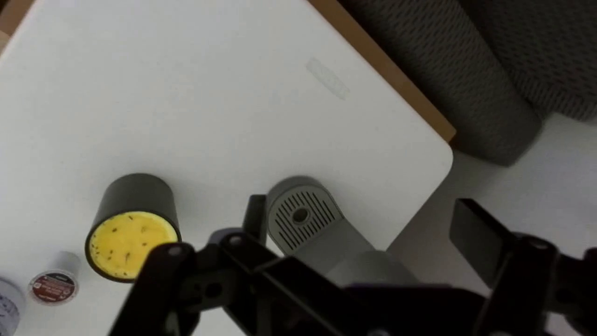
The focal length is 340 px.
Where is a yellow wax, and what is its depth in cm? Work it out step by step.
Pixel: (125, 237)
Edge pixels: (99, 267), (157, 215)
Size in the image = √((157 − 99)² + (267 − 215)²) = 78 px
Actual size ≈ 7.8 cm
Depth = focal length × actual size / size in the image = 340 × 7.8 / 78 = 34.0 cm
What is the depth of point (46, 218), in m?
0.40
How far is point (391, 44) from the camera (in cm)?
54.7
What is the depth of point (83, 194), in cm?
40.7
